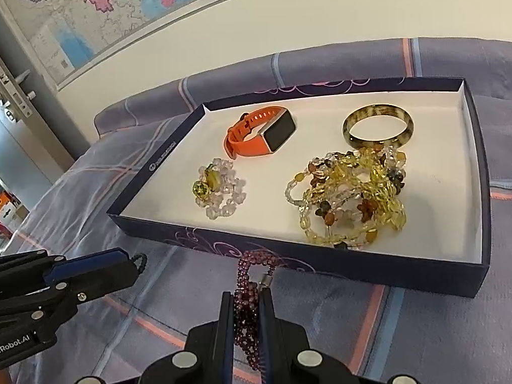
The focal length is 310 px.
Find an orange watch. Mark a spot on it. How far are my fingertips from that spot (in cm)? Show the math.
Where the fingertips would meet: at (246, 309), depth ≈ 12.9 cm
Orange watch: at (279, 125), depth ≈ 27.1 cm
Ahead = object depth − fingertip depth = 27.1 − 12.9 = 14.2 cm
Right of the fingertips ≈ 3.2 cm
Down from the fingertips ≈ -12.7 cm
Distance = √(ahead² + right² + down²) = √(14.2² + 3.2² + (-12.7)²) = 19.3 cm
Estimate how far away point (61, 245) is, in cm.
34.7
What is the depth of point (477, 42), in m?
0.206
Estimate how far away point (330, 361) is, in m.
0.077
